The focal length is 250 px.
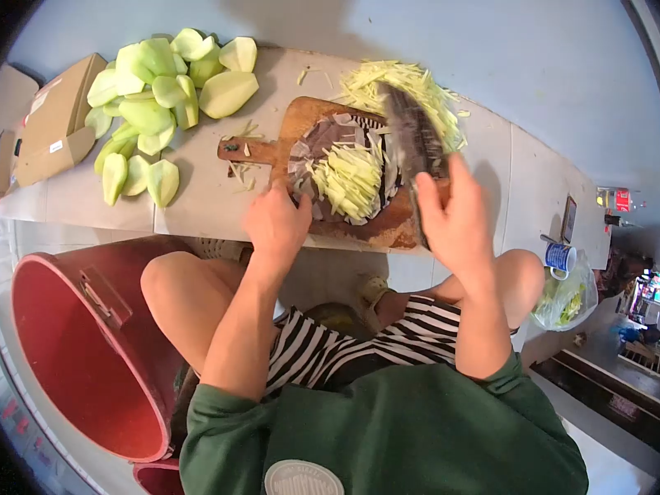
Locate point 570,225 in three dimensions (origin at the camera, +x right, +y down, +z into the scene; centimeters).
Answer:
(86.1, -8.0, 59.8)

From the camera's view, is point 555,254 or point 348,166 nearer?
point 348,166

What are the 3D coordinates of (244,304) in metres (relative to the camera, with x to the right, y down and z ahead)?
(-0.104, 0.068, 0.290)

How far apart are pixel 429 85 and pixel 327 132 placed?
0.23m

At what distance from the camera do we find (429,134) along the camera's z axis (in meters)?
0.20

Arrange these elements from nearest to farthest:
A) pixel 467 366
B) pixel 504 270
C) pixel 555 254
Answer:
pixel 467 366 < pixel 504 270 < pixel 555 254

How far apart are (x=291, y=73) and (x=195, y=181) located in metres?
0.27

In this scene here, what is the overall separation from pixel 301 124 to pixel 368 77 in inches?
6.40

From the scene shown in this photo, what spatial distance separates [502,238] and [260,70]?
0.69 metres

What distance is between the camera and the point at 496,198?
52.7 centimetres

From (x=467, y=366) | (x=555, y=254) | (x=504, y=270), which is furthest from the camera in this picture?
(x=555, y=254)

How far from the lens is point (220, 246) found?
67.7 cm

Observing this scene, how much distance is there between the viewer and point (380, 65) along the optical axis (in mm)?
377

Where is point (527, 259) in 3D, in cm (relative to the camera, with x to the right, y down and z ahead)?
(37.0, 2.3, 37.0)

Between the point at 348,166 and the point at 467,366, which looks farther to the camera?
the point at 348,166

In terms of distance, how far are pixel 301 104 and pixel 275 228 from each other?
22.9 centimetres

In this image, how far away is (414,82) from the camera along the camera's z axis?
381 millimetres

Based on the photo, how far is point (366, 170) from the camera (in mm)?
394

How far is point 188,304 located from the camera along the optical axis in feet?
0.88

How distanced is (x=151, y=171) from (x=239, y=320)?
30.1 cm

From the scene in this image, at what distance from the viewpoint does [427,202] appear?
0.23 metres

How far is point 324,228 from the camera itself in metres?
0.43
